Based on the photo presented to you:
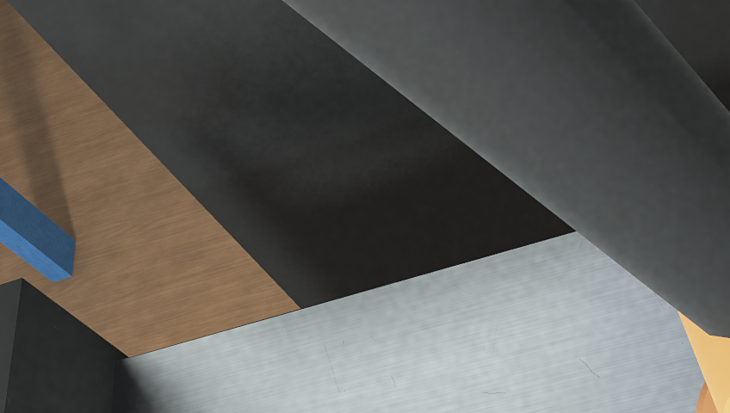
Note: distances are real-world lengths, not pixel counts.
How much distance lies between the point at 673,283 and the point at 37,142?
2.135 metres

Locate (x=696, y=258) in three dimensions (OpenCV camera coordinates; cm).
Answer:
(10.4, 1.6, 32.9)

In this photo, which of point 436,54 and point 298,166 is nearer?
point 436,54

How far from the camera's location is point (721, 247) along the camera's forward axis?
329 mm

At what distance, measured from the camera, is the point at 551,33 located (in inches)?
9.80

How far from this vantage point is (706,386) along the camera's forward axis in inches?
21.63

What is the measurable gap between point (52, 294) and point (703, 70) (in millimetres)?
1463

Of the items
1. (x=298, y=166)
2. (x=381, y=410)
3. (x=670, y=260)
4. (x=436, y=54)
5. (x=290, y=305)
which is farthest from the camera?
(x=290, y=305)

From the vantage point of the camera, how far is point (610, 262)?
64.7 cm

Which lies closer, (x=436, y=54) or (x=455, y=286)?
(x=436, y=54)

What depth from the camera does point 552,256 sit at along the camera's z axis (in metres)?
0.665

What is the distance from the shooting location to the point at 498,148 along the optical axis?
0.911 ft

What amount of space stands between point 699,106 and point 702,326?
118 mm

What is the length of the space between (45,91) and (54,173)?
0.262 meters

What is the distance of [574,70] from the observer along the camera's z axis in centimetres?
25.8

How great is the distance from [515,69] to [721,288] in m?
0.139

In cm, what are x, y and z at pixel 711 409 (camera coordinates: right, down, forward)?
(17.8, 10.4, 54.1)

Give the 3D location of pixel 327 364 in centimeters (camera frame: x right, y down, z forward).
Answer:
(-2.4, 10.3, 68.8)

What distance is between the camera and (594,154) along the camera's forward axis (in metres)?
0.280

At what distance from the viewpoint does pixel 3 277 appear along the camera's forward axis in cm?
212.1

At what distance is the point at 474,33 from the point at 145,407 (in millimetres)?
548

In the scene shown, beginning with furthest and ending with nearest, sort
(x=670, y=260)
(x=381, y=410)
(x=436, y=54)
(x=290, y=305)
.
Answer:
(x=290, y=305)
(x=381, y=410)
(x=670, y=260)
(x=436, y=54)
